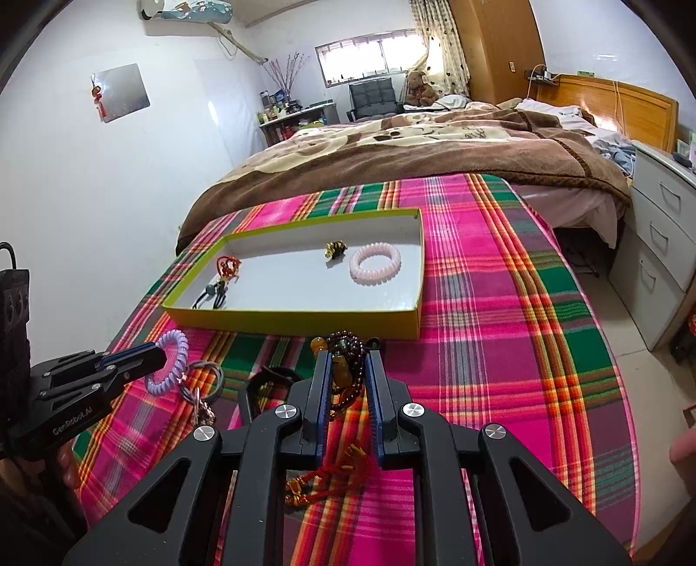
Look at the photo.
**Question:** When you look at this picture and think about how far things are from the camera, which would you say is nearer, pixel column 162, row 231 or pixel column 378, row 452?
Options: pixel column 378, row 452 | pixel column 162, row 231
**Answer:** pixel column 378, row 452

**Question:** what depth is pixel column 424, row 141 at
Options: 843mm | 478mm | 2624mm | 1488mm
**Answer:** 843mm

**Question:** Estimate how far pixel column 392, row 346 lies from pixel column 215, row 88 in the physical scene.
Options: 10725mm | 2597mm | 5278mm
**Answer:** 2597mm

